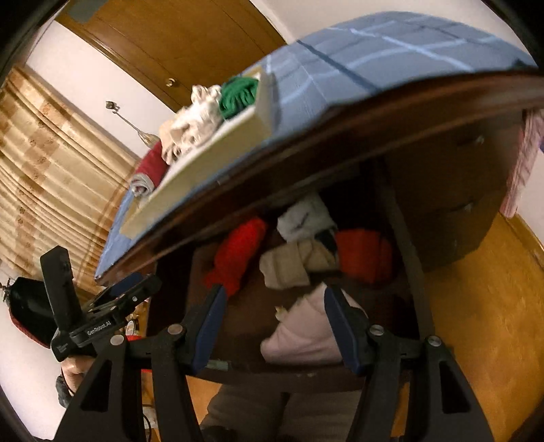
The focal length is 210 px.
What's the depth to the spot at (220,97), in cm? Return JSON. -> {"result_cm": 26.5}
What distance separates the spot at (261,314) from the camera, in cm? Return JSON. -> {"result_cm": 27.5}
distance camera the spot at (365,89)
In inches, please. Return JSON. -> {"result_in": 4.6}
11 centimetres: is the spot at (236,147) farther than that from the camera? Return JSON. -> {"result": true}
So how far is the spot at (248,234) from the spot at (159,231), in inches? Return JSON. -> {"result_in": 5.1}
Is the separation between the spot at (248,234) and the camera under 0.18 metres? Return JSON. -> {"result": false}
